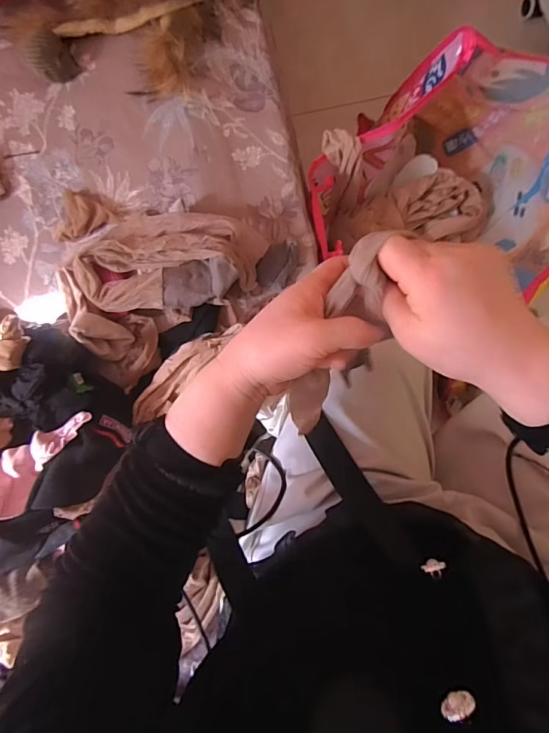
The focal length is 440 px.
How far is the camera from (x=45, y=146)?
586mm

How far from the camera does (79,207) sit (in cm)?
55.8

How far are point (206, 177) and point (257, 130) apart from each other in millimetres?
106

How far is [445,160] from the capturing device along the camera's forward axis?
94.8 centimetres

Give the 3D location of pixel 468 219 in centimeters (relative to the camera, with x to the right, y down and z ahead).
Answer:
(34.1, -26.1, 78.3)

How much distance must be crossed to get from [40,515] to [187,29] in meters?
0.655

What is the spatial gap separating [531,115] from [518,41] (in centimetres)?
52.0

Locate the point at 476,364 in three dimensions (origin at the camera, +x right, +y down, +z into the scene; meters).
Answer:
(0.119, -0.002, 0.267)

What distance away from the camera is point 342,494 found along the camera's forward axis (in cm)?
43.3

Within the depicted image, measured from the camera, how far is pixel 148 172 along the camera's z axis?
58.2cm

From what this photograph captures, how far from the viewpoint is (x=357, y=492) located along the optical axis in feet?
1.420

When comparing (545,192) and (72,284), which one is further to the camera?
(545,192)

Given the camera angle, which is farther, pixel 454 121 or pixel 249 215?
pixel 454 121

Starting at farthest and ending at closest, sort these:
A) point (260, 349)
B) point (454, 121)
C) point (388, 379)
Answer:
point (454, 121) → point (388, 379) → point (260, 349)

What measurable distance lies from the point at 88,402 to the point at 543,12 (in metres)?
1.300

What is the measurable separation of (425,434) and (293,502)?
18.0 centimetres

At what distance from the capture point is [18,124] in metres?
0.585

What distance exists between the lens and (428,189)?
0.792 m

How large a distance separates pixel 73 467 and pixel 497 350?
1.348ft

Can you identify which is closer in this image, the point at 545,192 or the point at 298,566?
the point at 298,566

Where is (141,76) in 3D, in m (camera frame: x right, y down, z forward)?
(-0.184, -0.399, 0.574)

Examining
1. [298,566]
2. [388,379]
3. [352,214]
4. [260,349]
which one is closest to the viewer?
[260,349]

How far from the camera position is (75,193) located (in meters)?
0.566
